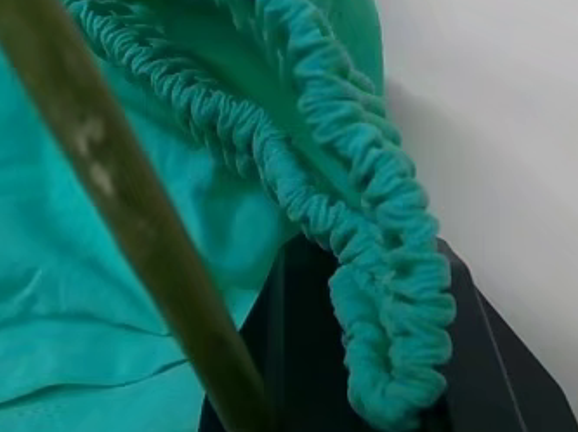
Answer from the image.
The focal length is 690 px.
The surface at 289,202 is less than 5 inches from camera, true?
Yes.
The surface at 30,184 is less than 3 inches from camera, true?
No.
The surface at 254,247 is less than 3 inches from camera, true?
No.
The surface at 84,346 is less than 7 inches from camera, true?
Yes.
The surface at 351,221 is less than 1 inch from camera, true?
No.
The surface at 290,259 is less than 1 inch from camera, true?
No.
